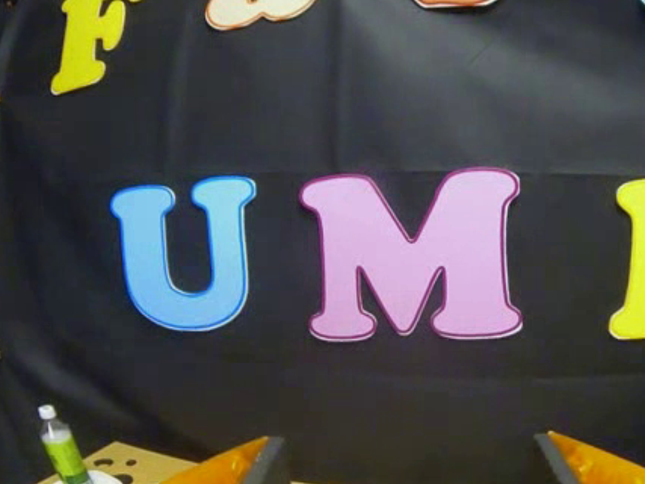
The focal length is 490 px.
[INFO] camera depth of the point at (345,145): 829 millimetres
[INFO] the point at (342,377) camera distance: 851 millimetres
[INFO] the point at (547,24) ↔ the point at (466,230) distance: 437 millimetres
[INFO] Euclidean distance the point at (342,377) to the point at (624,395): 504 millimetres
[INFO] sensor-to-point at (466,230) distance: 768 millimetres
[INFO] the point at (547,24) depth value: 706 millimetres
